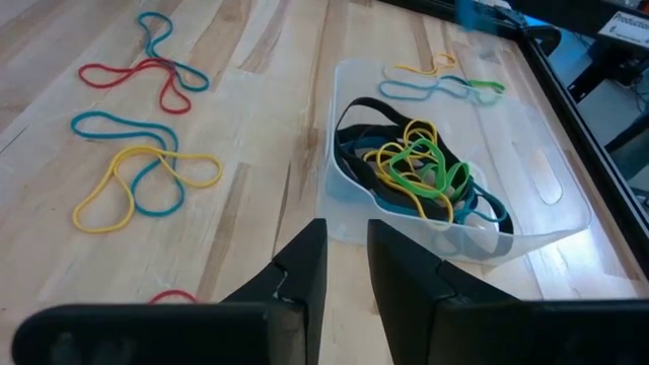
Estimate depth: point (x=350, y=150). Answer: About 29.7 centimeters.
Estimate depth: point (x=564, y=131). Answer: About 44.7 centimeters.
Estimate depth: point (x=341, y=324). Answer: About 22.5 centimeters.
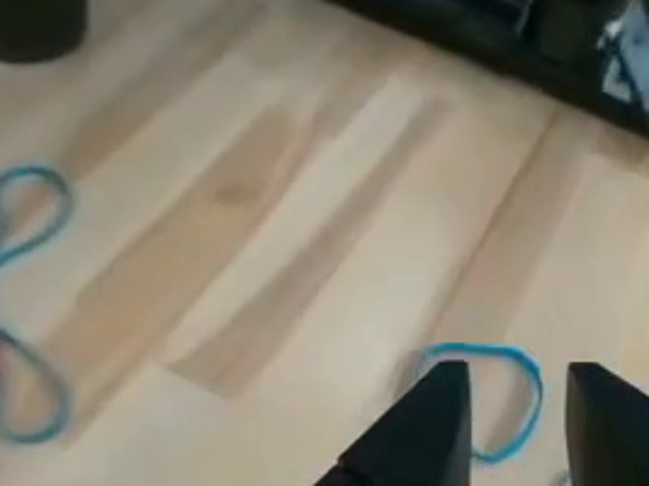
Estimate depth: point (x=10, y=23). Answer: About 43.9 centimeters.
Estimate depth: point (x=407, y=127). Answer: About 45.6 centimeters.
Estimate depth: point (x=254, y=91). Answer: About 46.4 centimeters.
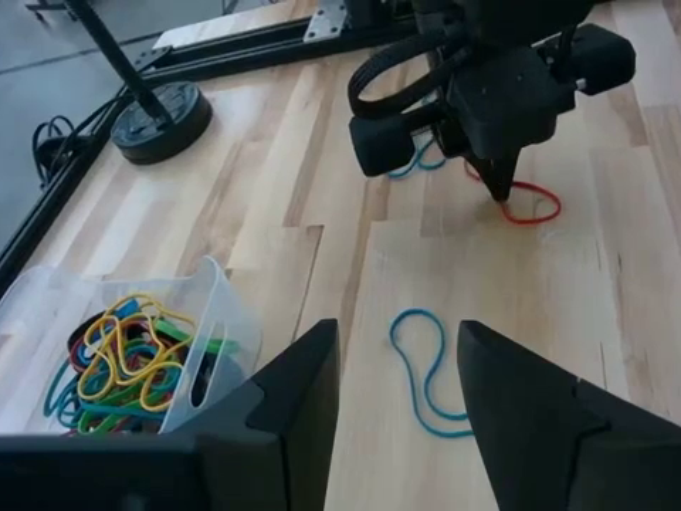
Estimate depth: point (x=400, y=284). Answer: About 34.9 centimeters.
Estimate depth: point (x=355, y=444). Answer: About 29.1 centimeters.
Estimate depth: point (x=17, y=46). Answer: About 389.0 centimeters.
